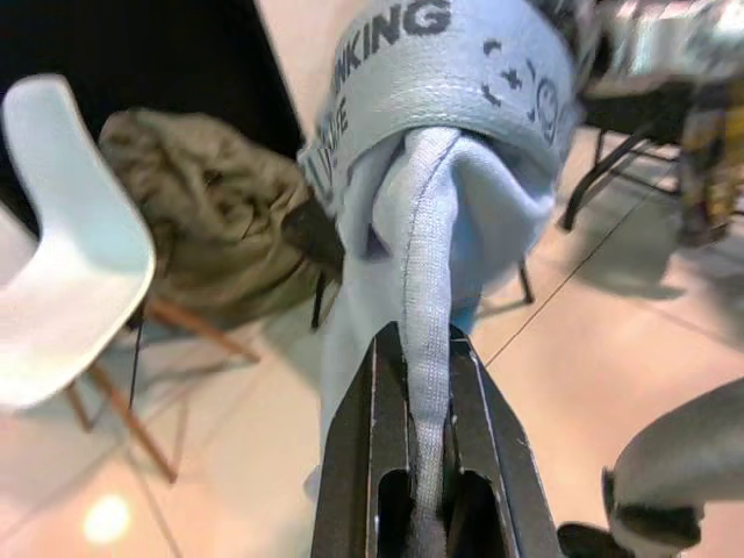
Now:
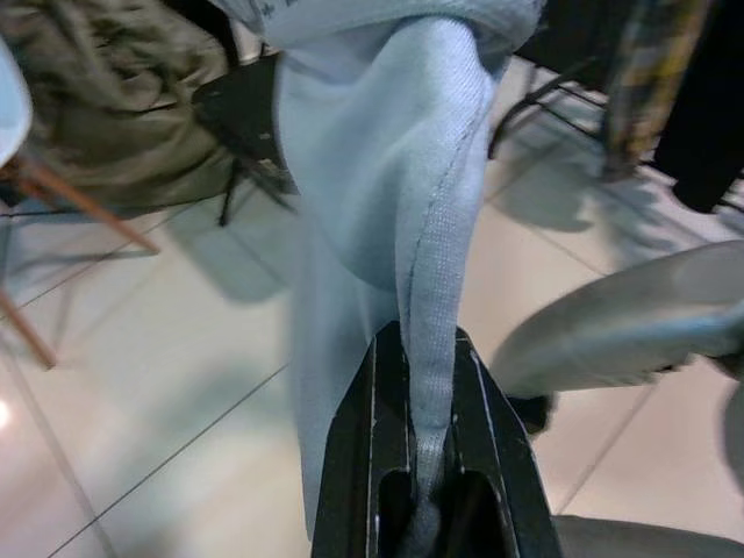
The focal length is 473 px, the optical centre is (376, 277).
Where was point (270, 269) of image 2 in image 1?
hidden
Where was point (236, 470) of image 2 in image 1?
out of view
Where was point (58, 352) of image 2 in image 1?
[179, 465]
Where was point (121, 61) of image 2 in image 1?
[222, 198]
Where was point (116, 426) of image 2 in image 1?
[234, 538]
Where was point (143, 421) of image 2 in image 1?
[258, 532]
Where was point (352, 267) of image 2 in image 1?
moved
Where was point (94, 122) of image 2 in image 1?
[201, 252]
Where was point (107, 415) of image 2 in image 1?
[225, 527]
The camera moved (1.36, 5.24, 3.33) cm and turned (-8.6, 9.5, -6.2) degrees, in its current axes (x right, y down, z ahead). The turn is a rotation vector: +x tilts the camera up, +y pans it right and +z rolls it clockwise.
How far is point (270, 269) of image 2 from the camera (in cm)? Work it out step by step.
Same point in image 1: hidden, so can't triangulate
Estimated depth ≈ 110.5 cm
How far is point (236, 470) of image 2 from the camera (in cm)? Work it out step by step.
Same point in image 1: out of view, so can't triangulate
Estimated depth ≈ 86.3 cm
